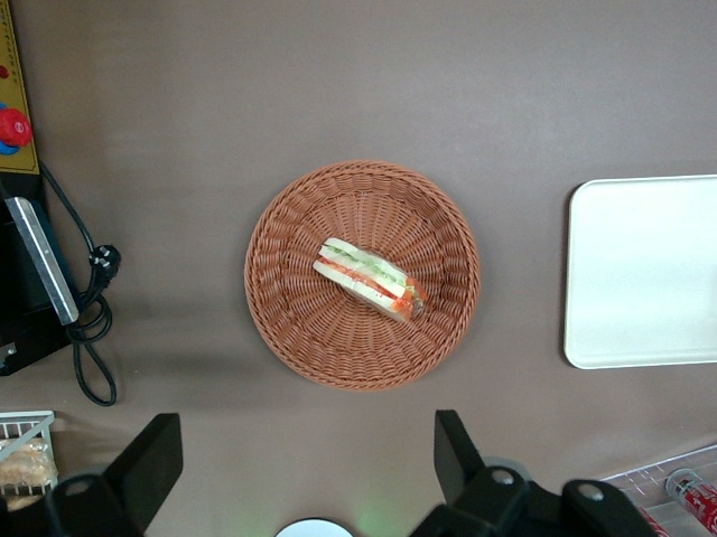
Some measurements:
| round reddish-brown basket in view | Yes. |
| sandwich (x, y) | (x=372, y=281) |
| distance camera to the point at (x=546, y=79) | 21.8 inches. |
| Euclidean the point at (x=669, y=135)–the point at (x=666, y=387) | 14.0 inches. |
